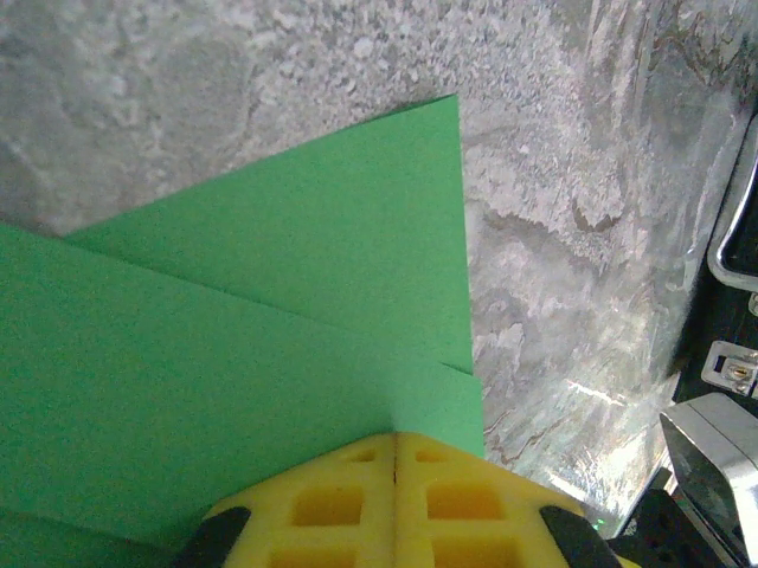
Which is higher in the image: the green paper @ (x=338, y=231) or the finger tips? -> The green paper @ (x=338, y=231)
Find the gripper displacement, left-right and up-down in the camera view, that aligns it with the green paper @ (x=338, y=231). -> Left 0.8cm, up 5.0cm
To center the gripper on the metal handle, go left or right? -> Right
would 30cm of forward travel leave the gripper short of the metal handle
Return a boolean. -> False
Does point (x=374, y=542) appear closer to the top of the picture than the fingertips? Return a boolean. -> False
